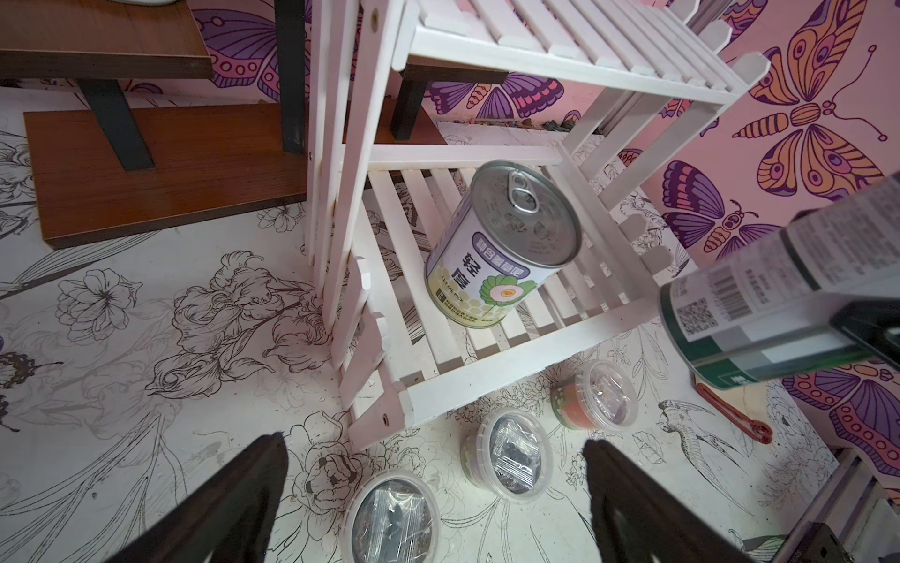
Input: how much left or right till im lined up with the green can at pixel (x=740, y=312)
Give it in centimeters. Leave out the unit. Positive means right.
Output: 17.1
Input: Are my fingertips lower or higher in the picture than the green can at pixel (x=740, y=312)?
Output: lower
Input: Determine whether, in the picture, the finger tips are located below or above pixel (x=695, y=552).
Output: above
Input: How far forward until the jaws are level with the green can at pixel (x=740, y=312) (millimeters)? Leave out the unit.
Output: 86
